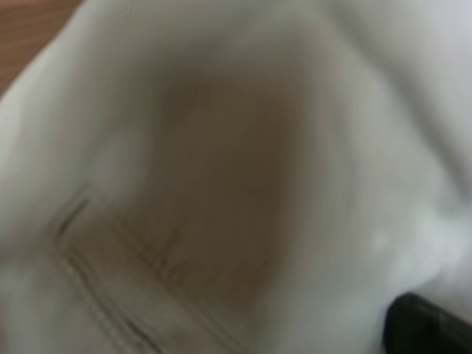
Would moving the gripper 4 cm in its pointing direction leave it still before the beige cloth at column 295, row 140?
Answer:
no
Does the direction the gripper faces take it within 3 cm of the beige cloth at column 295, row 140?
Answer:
no
